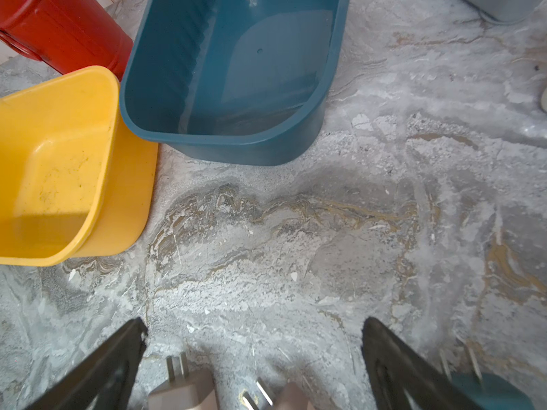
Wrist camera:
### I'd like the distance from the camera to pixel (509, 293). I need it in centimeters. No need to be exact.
14 centimeters

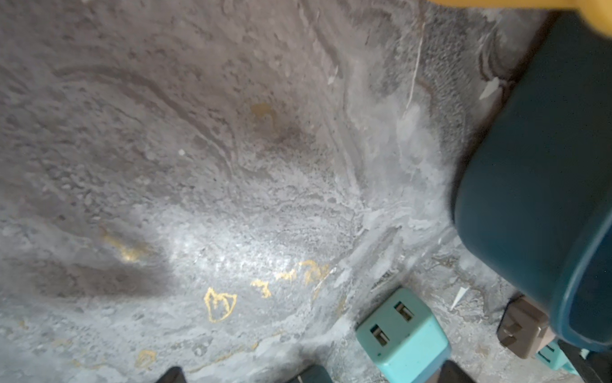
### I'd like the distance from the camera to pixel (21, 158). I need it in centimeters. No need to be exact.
8 centimeters

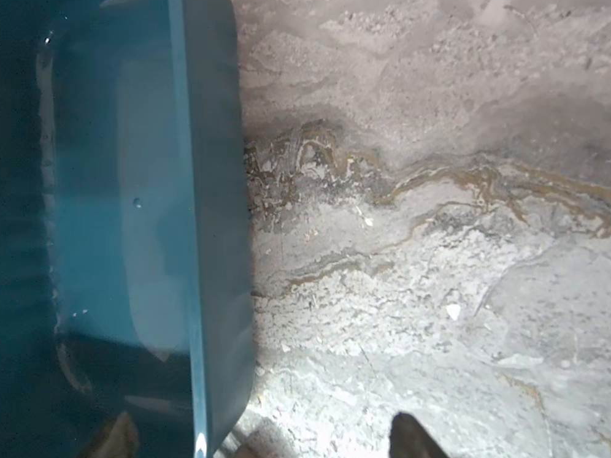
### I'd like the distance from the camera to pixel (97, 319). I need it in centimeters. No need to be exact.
24 centimeters

